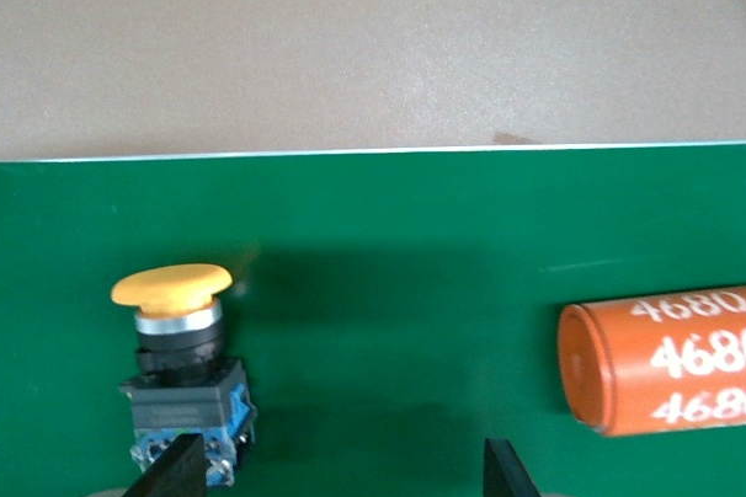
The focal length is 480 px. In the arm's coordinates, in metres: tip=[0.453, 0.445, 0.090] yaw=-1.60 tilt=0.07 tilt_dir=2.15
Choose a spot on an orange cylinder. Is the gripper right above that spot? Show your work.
Orange cylinder: at (680, 361)
Spot straight below the gripper: (356, 420)
Gap right in the picture ~ 0.106 m
Gap up in the picture ~ 0.033 m
Picture right, in the arm's axes = (cos(yaw), sin(yaw)) = (cos(-1.60), sin(-1.60)) = (-0.029, -1.000)
Picture up, in the arm's axes = (-sin(yaw), cos(yaw)) = (1.000, -0.029)
Move = gap right * picture right + gap up * picture up = 0.106 * (-0.029, -1.000) + 0.033 * (1.000, -0.029) = (0.030, -0.107) m
Goal = tip + move = (0.453, 0.445) + (0.030, -0.107) = (0.483, 0.338) m
Length of the move = sqrt(0.030**2 + (-0.107)**2) = 0.111 m
Lined up (within 0.02 m)? 0.111 >= 0.02, so no
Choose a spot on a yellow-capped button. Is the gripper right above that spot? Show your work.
Yellow-capped button: at (171, 292)
Spot straight below the gripper: (356, 420)
Gap right in the picture ~ -0.058 m
Gap up in the picture ~ 0.055 m
Picture right, in the arm's axes = (cos(yaw), sin(yaw)) = (cos(-1.60), sin(-1.60)) = (-0.029, -1.000)
Picture up, in the arm's axes = (-sin(yaw), cos(yaw)) = (1.000, -0.029)
Move = gap right * picture right + gap up * picture up = -0.058 * (-0.029, -1.000) + 0.055 * (1.000, -0.029) = (0.057, 0.056) m
Goal = tip + move = (0.453, 0.445) + (0.057, 0.056) = (0.510, 0.501) m
Length of the move = sqrt(0.057**2 + 0.056**2) = 0.080 m
Lined up (within 0.02 m)? 0.080 >= 0.02, so no
